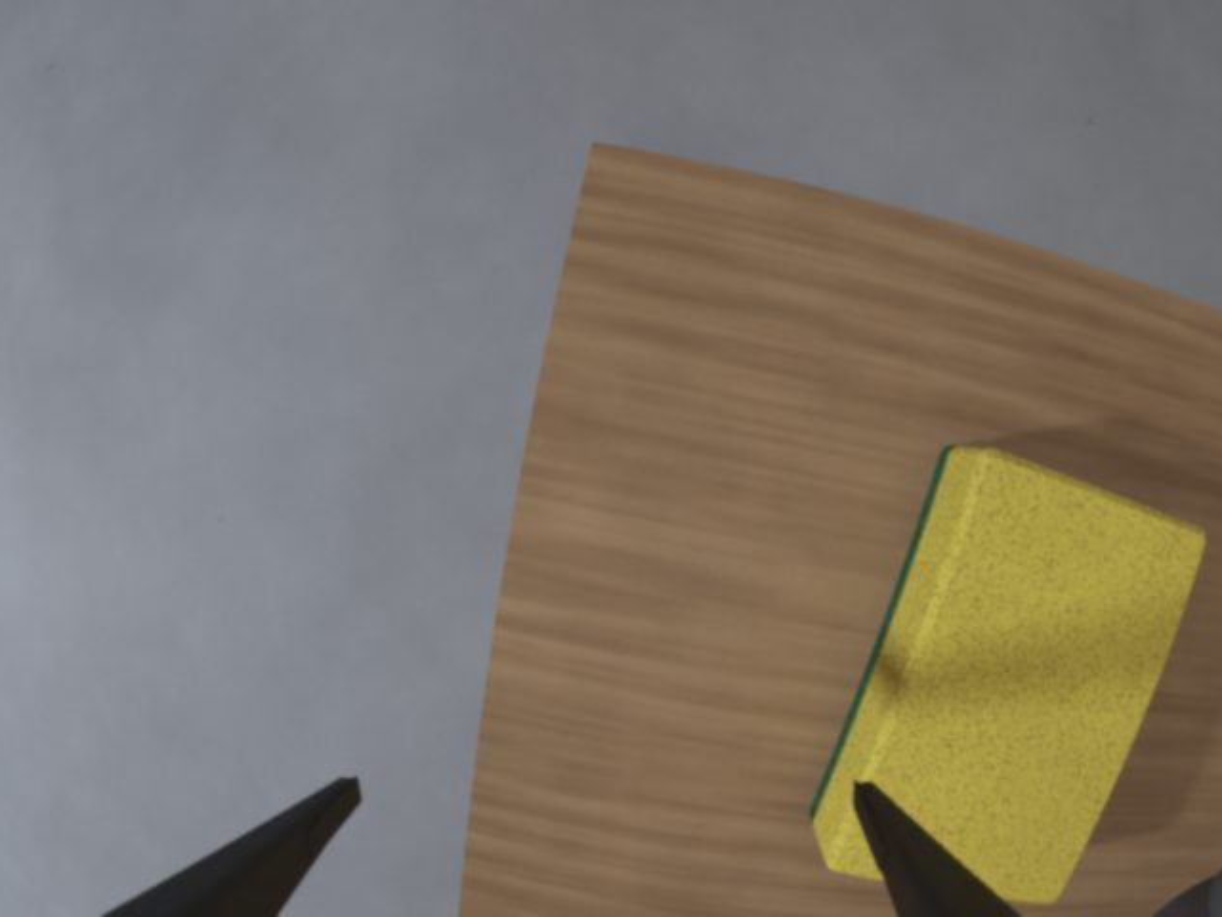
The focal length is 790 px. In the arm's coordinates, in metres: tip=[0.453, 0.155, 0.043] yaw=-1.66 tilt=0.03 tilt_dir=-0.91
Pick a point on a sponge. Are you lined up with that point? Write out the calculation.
Sponge: at (1011, 669)
Going straight down, the gripper lands at: (620, 683)
Offset right in the picture ≈ 0.097 m
Offset up in the picture ≈ 0.008 m
Picture right, in the arm's axes = (cos(yaw), sin(yaw)) = (cos(-1.66), sin(-1.66)) = (-0.089, -0.996)
Picture up, in the arm's axes = (-sin(yaw), cos(yaw)) = (0.996, -0.089)
Move = offset right × picture right + offset up × picture up = 0.097 × (-0.089, -0.996) + 0.008 × (0.996, -0.089) = (-0.001, -0.097) m
New position = tip + move = (0.453, 0.155) + (-0.001, -0.097) = (0.452, 0.058) m
Distance to move = √((-0.001)² + (-0.097)²) = 0.097 m
Lined up (within 0.02 m)? 0.097 ≥ 0.02, so no
